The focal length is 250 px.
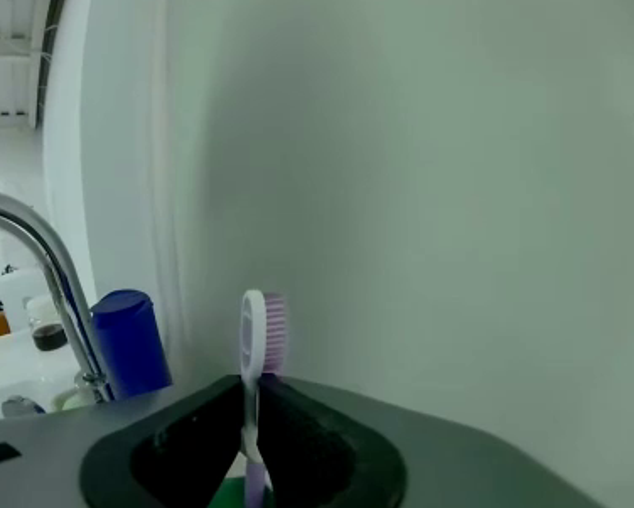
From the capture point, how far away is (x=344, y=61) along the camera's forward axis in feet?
0.678

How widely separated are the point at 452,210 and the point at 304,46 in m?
0.213

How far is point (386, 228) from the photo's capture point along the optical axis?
0.726ft

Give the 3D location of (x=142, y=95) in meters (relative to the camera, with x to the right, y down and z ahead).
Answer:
(-0.307, -0.301, 0.347)

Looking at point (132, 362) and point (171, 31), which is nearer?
point (132, 362)

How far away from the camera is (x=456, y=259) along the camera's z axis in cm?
19.5

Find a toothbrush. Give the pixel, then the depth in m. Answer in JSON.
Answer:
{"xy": [253, 392], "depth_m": 0.095}

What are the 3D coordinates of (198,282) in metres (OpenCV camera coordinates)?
(-0.197, 0.050, 0.391)

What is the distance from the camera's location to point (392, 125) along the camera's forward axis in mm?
201

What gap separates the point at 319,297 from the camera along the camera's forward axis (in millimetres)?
271

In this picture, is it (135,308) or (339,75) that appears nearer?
(135,308)

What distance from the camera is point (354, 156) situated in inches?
8.81

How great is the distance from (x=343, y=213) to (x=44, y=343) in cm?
59.2

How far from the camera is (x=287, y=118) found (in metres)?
0.251

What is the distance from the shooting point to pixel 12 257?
0.661m

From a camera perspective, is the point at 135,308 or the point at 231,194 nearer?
the point at 135,308

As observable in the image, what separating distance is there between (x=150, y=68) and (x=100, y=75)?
10.3 cm

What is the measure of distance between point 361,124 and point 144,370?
237 millimetres
